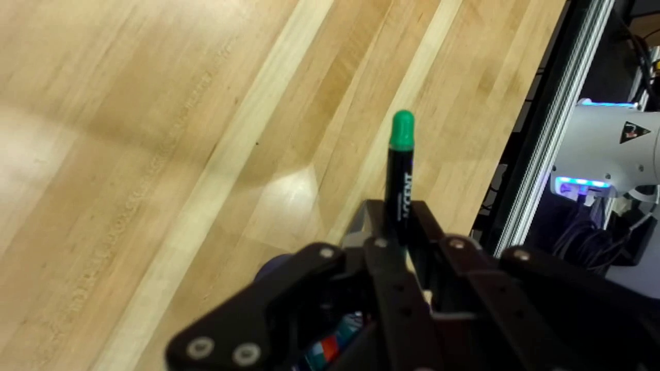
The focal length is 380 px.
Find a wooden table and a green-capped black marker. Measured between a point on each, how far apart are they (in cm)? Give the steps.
Wooden table: at (232, 129), depth ≈ 29.5 cm
Green-capped black marker: at (401, 172), depth ≈ 14.9 cm
Gap across the image ≈ 11.1 cm
Depth gap = 29.5 − 14.9 = 14.6 cm
Total distance = √(gap across the image² + depth gap²) = √(11.1² + 14.6²) = 18.3 cm
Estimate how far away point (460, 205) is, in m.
0.464
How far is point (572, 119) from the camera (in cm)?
65.2
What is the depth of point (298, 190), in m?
0.335
